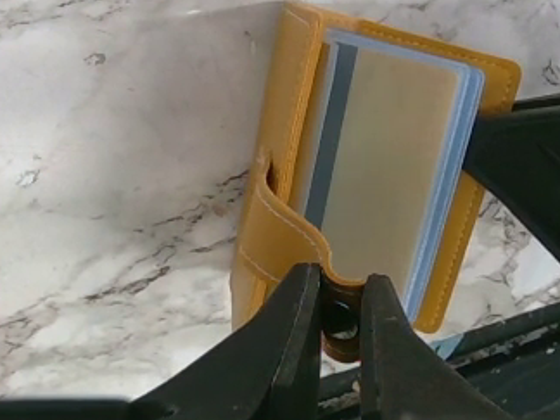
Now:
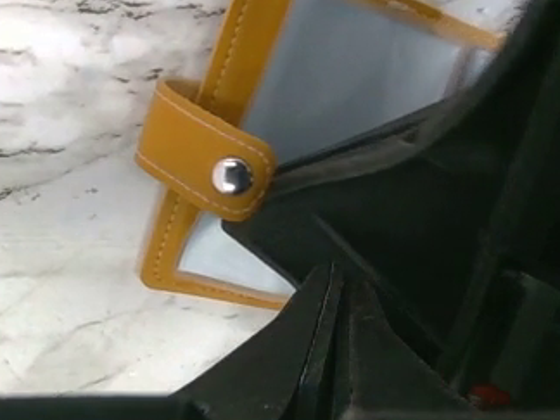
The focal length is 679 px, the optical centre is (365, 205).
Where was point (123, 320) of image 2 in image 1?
out of view
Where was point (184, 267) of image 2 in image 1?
moved
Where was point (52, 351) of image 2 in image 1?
out of view
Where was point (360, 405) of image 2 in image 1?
on the gripper
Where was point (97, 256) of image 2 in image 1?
out of view
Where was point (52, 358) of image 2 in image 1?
out of view
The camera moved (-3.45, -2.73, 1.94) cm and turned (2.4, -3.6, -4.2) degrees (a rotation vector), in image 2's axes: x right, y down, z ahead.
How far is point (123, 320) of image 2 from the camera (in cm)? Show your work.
Match in image 1: out of view, so can't triangulate
Depth ≈ 20.2 cm
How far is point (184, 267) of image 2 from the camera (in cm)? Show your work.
Match in image 1: it moved, so can't triangulate
Depth ≈ 20.2 cm
